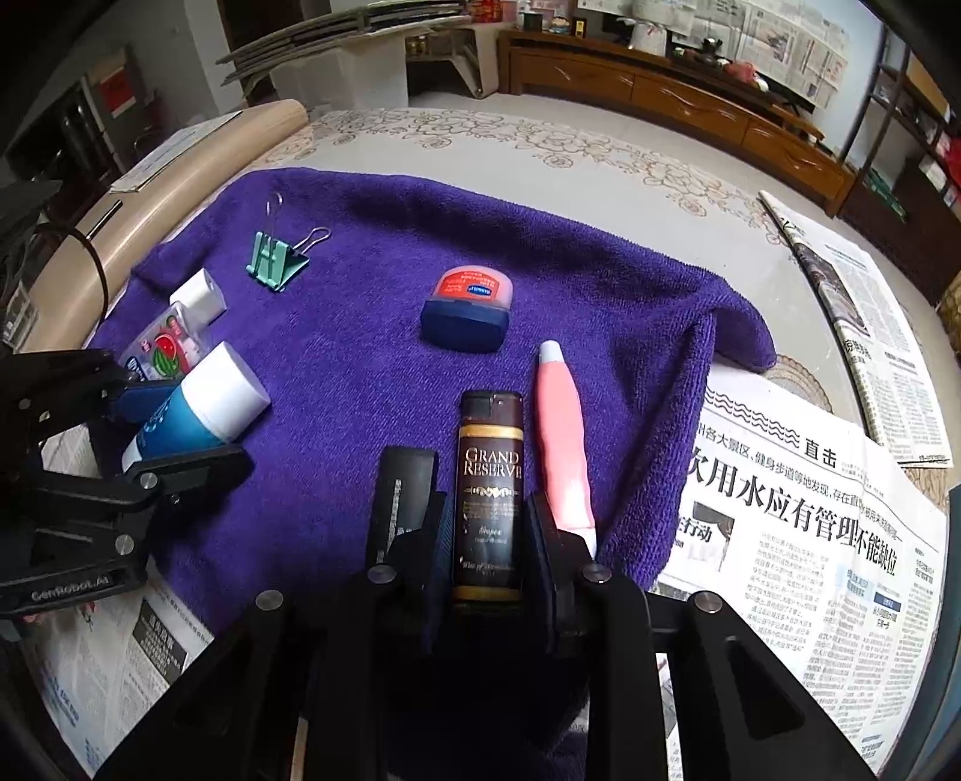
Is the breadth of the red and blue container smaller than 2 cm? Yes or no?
no

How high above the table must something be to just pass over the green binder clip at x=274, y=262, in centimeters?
Measured up from the table, the highest point of the green binder clip at x=274, y=262 is at 2.2 cm.

